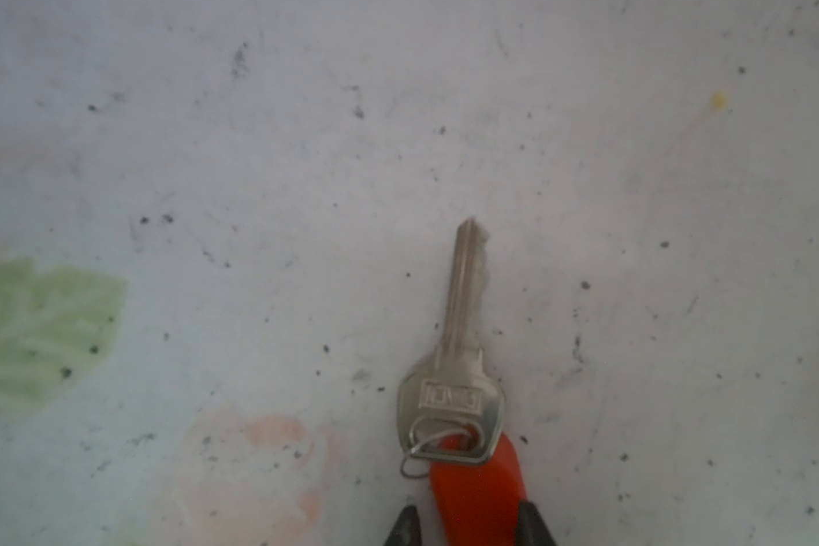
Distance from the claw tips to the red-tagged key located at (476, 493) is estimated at 0.8 centimeters.
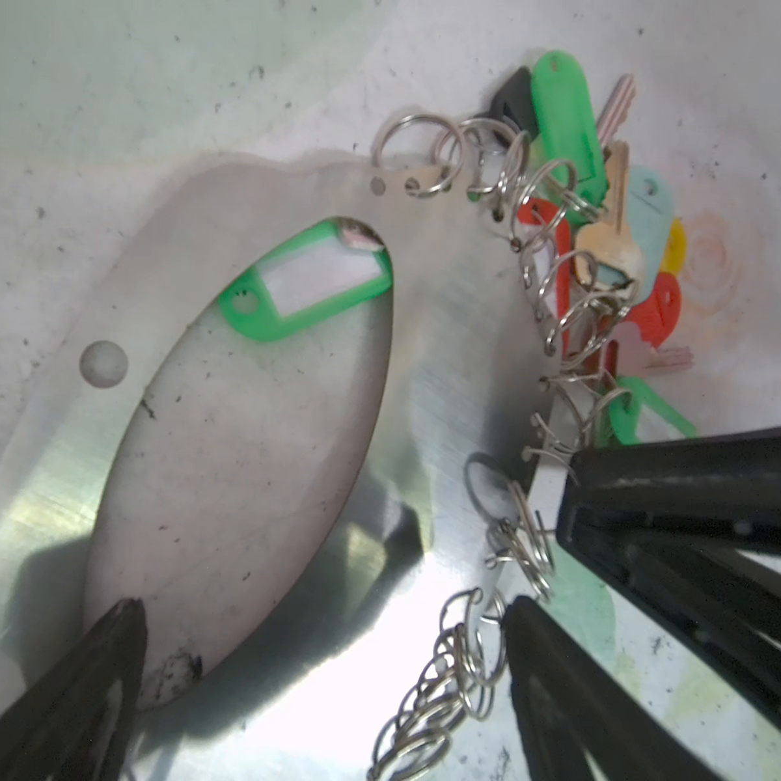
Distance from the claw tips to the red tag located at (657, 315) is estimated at 14.5 centimeters.
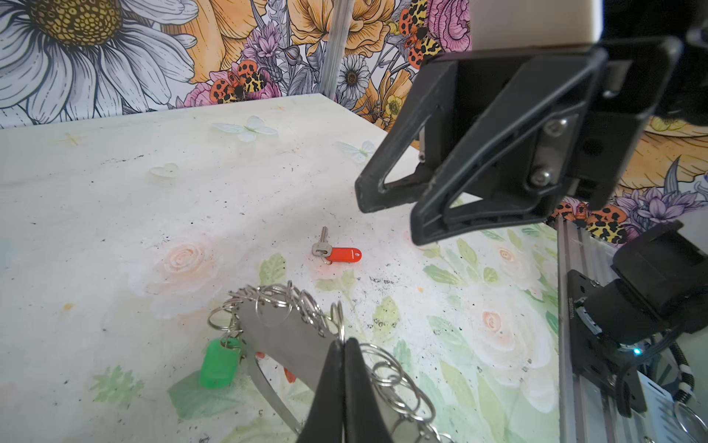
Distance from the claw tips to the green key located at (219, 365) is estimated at 14.7 centimeters.
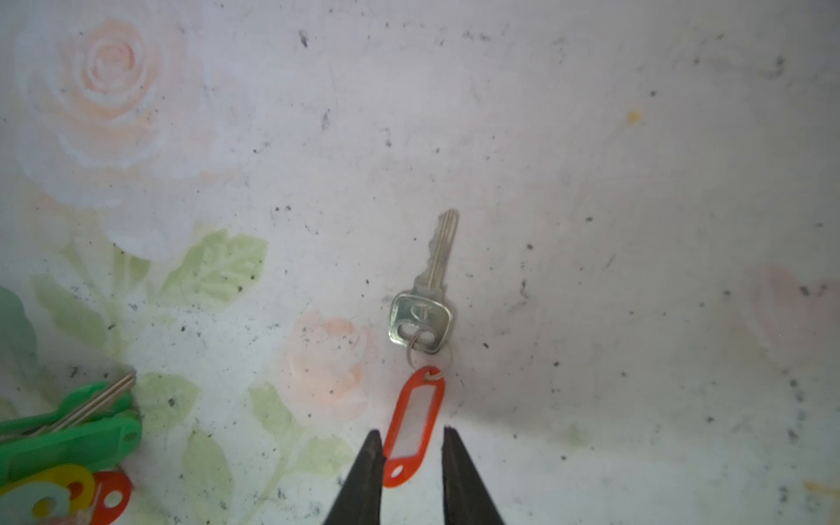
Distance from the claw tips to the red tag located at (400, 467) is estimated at 3.8 centimeters.
